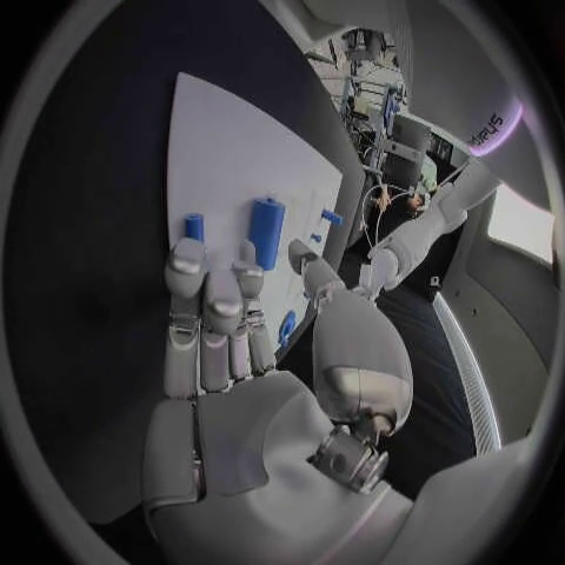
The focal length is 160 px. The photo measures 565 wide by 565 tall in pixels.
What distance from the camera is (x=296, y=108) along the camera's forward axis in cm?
15.0

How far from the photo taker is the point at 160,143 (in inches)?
2.89

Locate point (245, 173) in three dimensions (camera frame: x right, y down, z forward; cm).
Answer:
(-3.2, -8.3, 13.6)

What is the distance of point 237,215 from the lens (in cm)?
14.9

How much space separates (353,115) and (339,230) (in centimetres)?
113.5

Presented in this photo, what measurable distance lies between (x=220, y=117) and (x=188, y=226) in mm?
75

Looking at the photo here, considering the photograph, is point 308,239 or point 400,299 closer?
point 308,239

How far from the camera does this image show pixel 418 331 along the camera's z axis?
141.7cm

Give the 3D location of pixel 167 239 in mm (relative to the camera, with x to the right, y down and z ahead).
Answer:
(-89, -27, 106)

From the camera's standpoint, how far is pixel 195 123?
82mm

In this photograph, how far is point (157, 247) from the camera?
101mm

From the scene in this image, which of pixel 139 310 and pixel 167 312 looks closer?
pixel 139 310

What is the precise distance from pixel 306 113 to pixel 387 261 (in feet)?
1.110

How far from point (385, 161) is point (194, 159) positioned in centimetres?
147.4

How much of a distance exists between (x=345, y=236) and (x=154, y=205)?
2.192 ft

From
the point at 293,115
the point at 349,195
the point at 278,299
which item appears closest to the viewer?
the point at 293,115

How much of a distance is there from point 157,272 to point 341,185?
1.385 ft

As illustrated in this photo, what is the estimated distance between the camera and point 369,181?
1.090 m

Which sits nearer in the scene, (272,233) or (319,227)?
(272,233)

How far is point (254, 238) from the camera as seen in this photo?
0.158m

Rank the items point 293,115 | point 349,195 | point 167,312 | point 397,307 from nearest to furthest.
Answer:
point 167,312 < point 293,115 < point 349,195 < point 397,307

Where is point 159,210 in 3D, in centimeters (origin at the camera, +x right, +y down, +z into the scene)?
(-8.8, -4.2, 9.3)

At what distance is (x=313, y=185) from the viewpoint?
24.5 cm
